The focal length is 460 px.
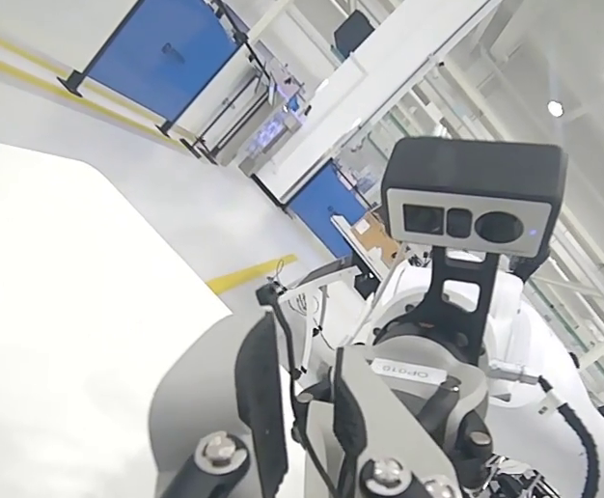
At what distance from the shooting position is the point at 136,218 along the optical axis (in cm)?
66.0

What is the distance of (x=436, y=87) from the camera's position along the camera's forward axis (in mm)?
5384

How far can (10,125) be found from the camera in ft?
6.895

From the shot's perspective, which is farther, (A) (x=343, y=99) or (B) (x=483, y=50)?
(B) (x=483, y=50)

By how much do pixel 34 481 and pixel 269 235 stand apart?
408.5 centimetres

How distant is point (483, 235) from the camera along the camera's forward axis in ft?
0.602

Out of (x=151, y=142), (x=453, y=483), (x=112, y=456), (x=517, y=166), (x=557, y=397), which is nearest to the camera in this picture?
(x=453, y=483)

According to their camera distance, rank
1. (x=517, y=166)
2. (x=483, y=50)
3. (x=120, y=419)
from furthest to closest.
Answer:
(x=483, y=50), (x=120, y=419), (x=517, y=166)

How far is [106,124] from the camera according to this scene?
3.288 metres

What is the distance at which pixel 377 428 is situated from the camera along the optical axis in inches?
3.65

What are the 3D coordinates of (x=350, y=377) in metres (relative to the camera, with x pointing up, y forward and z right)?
(-0.031, 0.110, 0.012)

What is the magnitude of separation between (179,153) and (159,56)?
931mm

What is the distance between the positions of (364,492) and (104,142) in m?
3.184

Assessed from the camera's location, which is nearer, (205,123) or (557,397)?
(557,397)

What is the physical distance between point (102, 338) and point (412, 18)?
4266 mm

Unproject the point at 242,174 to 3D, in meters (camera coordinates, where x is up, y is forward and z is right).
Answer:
(0.805, 5.373, -0.648)

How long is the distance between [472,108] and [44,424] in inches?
221.59

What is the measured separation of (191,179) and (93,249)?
3512 mm

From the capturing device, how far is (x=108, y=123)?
10.908 feet

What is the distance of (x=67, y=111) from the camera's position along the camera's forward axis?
283.8 cm

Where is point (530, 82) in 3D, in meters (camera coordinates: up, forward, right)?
(1.623, 4.876, 2.245)

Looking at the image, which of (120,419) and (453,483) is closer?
(453,483)

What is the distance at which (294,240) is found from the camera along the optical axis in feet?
15.737
